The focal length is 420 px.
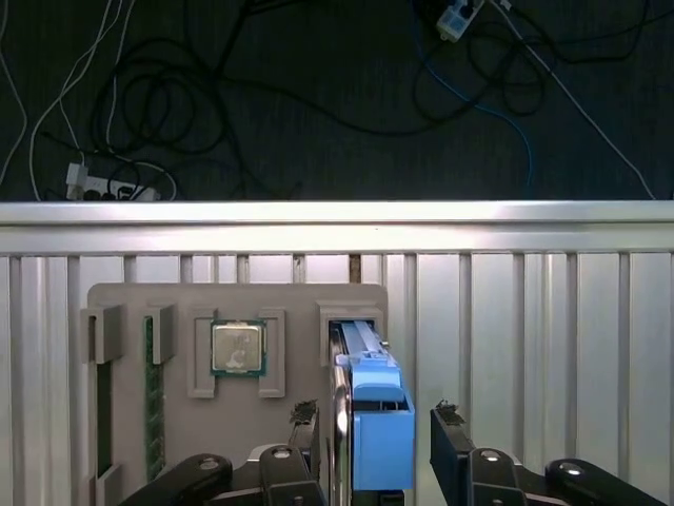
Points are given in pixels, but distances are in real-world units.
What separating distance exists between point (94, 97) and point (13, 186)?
32.0 cm

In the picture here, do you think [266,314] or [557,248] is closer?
[266,314]

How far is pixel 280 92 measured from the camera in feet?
3.608

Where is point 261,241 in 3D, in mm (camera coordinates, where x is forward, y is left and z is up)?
(293, 53, 12)

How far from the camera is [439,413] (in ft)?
0.463

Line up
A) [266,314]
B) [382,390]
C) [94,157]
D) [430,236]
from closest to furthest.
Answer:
[382,390] < [266,314] < [430,236] < [94,157]

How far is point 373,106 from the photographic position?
1.110 meters

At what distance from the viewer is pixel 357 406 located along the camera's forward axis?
14.0cm

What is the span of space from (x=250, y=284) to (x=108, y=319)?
9.2 centimetres

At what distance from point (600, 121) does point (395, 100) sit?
0.575 metres

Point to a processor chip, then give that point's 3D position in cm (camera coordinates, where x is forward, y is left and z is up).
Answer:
(237, 349), at (27.3, 6.5, -6.0)

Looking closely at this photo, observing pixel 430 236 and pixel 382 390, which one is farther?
pixel 430 236

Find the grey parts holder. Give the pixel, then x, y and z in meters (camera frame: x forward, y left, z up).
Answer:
(212, 300), at (0.283, 0.085, -0.029)

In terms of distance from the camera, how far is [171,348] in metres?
0.277

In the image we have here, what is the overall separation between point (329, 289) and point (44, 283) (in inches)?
7.79

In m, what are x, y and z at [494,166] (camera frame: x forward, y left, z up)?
(1.131, -0.429, 0.251)

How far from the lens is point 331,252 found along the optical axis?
0.296 meters

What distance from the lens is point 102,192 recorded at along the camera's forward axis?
107.0cm

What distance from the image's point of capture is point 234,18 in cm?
109.0

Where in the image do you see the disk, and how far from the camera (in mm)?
(369, 405), 141 mm
